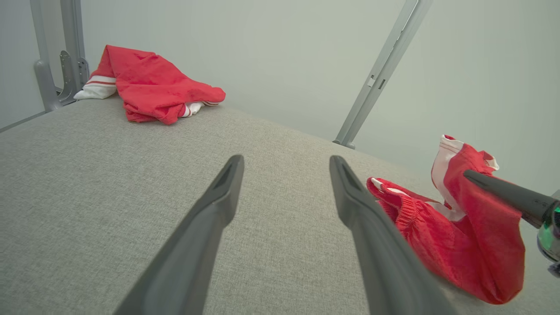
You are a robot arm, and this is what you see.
Input: Of the surface at (313, 261) and the surface at (253, 32), which lies nearer to the camera?
(A) the surface at (313, 261)
(B) the surface at (253, 32)
Output: (A) the surface at (313, 261)
Input: What is the Euclidean distance between the surface at (96, 231) and the surface at (253, 32)?
(A) 204.5 centimeters
(B) 66.1 centimeters
(C) 359.6 centimeters
(D) 116.3 centimeters
Output: (B) 66.1 centimeters
Input: The surface at (196, 89) or the surface at (173, 161), farther from camera?
(A) the surface at (173, 161)
(B) the surface at (196, 89)
Output: (B) the surface at (196, 89)
Input: how far away is the surface at (43, 229) from the camera in this shot
(A) 24.3 centimeters
(B) 12.0 centimeters
(C) 17.1 centimeters
(D) 8.4 centimeters
Output: (C) 17.1 centimeters
Input: How far is the surface at (96, 231) from me, looking through this camera?
(A) 32.2 centimeters
(B) 56.7 centimeters
(C) 18.3 centimeters
(D) 99.9 centimeters
Output: (C) 18.3 centimeters
Input: Estimate the real-world distance between the surface at (196, 89) and the surface at (313, 261).
(A) 10.3 centimeters
(B) 59.9 centimeters
(C) 33.3 centimeters
(D) 18.5 centimeters
Output: (C) 33.3 centimeters
